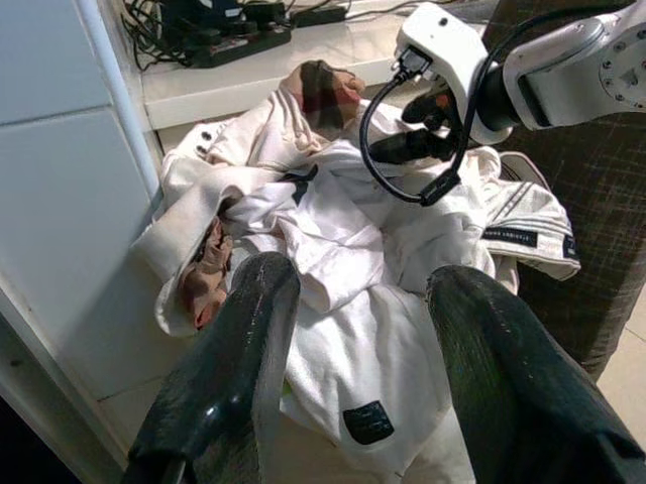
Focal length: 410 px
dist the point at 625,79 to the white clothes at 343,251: 20.3 centimeters
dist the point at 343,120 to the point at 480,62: 15.0 centimeters
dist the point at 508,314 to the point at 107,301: 38.5 centimeters
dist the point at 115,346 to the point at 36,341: 6.6 centimeters
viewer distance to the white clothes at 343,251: 30.9 centimeters
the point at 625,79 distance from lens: 23.4 centimeters
